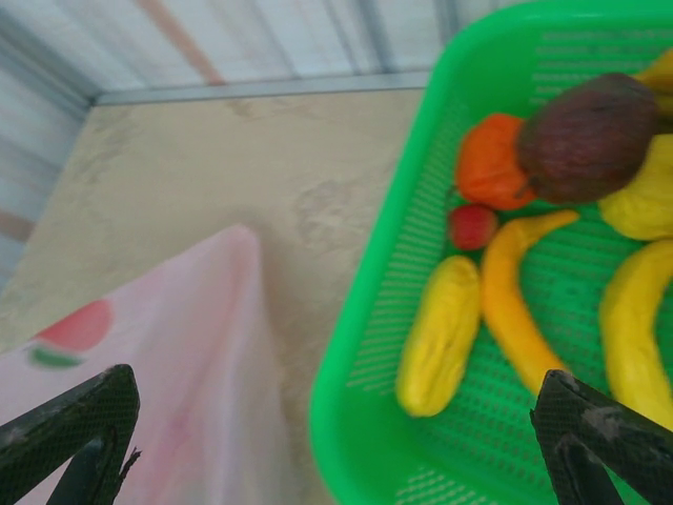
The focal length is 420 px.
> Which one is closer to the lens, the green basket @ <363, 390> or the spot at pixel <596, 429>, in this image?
the spot at pixel <596, 429>
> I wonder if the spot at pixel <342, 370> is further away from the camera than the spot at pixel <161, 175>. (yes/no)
no
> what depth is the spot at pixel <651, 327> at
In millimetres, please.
~261 millimetres
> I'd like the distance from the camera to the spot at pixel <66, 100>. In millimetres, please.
~712 millimetres
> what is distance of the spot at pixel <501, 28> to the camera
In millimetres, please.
~315 millimetres
